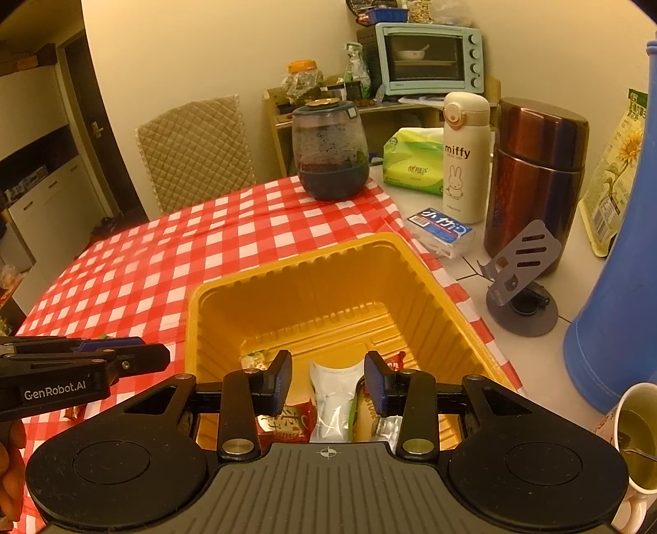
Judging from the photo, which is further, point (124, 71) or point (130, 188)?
point (130, 188)

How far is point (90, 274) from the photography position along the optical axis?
1.594ft

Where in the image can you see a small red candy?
[393, 362]

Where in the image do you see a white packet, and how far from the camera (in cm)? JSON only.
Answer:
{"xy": [335, 394], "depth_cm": 22.4}

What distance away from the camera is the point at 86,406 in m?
0.26

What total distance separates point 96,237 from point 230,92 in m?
2.14

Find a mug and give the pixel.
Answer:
(634, 435)

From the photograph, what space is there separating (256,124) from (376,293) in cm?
118.8

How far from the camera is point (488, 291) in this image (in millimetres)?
308

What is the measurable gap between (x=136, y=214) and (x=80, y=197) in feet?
2.17

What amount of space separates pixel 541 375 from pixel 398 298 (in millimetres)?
162

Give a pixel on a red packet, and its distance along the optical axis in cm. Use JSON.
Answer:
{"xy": [285, 423], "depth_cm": 20.7}

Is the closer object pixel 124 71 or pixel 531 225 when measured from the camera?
pixel 531 225

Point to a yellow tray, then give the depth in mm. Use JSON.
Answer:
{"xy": [296, 263], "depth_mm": 289}

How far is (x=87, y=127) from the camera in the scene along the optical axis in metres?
2.08

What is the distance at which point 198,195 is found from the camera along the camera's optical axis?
1113mm

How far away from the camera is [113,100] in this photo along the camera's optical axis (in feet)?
3.13

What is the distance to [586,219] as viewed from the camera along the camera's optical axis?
1.212 feet

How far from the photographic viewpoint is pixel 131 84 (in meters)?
0.94

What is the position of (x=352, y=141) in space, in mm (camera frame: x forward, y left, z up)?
(445, -40, 222)

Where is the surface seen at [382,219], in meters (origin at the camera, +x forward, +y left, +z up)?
(0.432, -0.080, 0.093)

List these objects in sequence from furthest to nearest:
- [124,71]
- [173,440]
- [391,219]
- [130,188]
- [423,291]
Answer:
[130,188]
[124,71]
[391,219]
[423,291]
[173,440]
